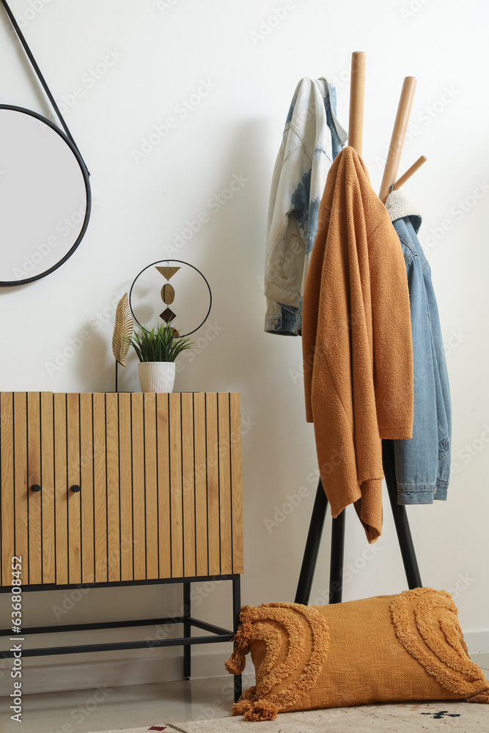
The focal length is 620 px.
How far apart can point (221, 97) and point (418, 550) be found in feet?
5.40

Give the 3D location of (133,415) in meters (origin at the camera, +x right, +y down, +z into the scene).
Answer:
(-0.28, 0.12, 1.59)

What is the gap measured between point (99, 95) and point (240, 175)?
504 millimetres

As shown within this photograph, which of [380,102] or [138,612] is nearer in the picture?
[138,612]

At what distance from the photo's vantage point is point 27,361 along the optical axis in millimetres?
1825

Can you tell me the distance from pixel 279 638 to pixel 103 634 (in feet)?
1.98

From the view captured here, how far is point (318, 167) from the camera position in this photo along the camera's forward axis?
1.80 metres

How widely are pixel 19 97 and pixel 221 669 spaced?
1.82m

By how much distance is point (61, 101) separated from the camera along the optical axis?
1917mm

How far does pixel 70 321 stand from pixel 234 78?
3.21 feet

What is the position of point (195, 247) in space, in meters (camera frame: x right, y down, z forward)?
(-0.16, -0.38, 2.00)

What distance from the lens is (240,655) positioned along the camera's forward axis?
1538 mm

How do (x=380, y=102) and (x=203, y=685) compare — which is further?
(x=380, y=102)

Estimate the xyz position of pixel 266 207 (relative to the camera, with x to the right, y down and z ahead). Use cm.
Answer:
(7, -53, 206)

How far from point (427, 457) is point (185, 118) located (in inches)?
51.2

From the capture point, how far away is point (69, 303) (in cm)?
188

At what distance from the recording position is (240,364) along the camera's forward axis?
1998 mm

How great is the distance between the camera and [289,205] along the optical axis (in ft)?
6.03

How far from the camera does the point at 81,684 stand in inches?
69.1

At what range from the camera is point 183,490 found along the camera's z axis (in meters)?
1.59
